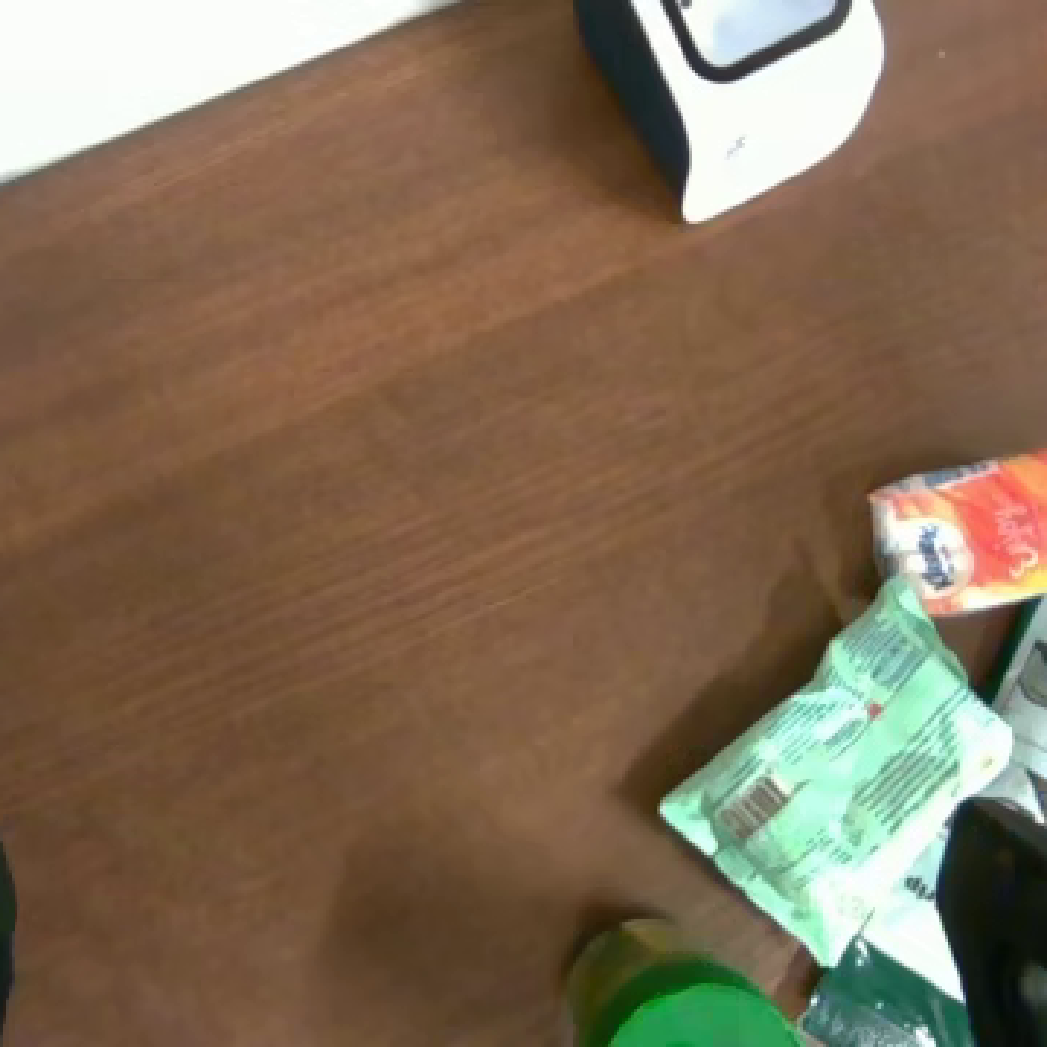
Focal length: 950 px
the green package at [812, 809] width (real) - 0.07 m
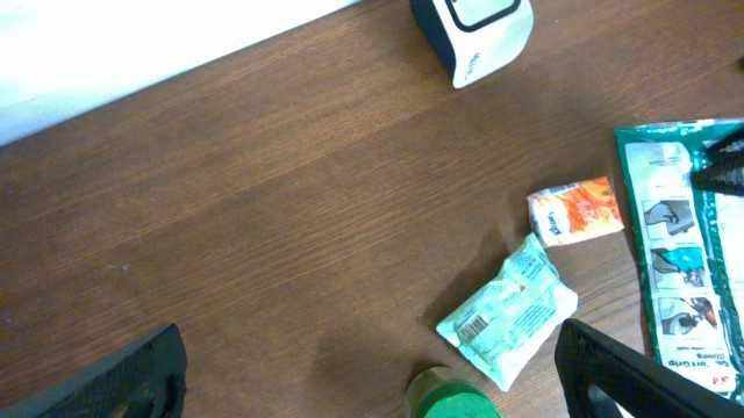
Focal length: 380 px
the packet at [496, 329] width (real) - 0.07 m
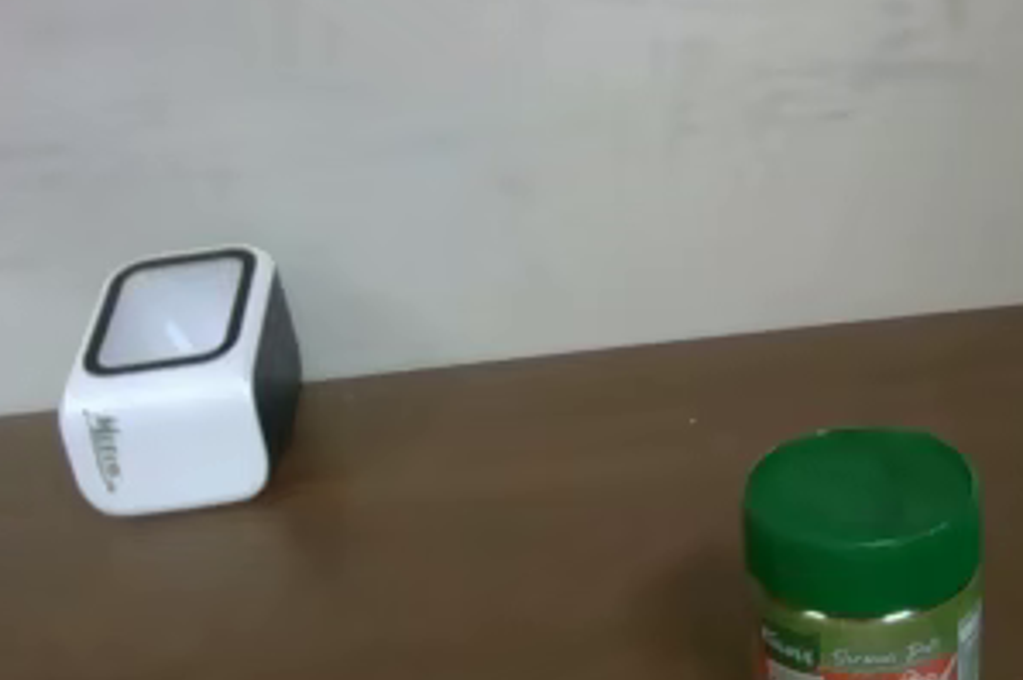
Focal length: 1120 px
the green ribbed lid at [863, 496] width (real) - 0.06 m
